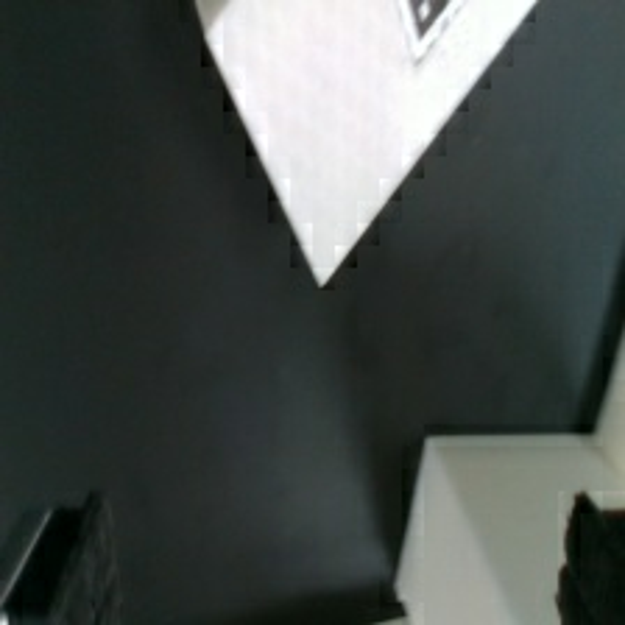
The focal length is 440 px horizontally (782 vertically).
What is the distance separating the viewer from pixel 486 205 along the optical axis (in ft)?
0.651

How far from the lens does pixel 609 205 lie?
0.728ft

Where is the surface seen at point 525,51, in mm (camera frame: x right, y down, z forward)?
(86, -60, 183)

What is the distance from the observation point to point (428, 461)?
228mm

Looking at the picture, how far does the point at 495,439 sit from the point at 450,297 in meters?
0.066

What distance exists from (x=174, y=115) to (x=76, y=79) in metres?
0.029

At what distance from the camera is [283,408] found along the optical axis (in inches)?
7.73

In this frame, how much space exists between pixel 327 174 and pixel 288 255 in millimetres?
43

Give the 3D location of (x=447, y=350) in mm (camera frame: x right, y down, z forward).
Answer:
(64, 12, 216)

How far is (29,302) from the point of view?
0.152 m

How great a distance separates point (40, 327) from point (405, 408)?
15.7cm

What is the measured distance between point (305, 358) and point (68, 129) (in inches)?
3.96

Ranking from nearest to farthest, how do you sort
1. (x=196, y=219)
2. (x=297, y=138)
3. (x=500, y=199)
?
1. (x=297, y=138)
2. (x=196, y=219)
3. (x=500, y=199)

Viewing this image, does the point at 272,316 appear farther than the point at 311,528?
No

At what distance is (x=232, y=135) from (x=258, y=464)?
0.284ft

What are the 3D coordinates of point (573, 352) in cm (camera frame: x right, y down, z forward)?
(14.2, 1.4, 24.4)

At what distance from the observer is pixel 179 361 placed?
17.5cm

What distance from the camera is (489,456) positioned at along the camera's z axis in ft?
0.761

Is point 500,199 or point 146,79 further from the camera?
point 500,199

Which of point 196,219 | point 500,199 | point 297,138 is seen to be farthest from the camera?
point 500,199

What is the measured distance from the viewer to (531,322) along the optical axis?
228 mm

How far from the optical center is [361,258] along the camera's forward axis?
18.7 cm
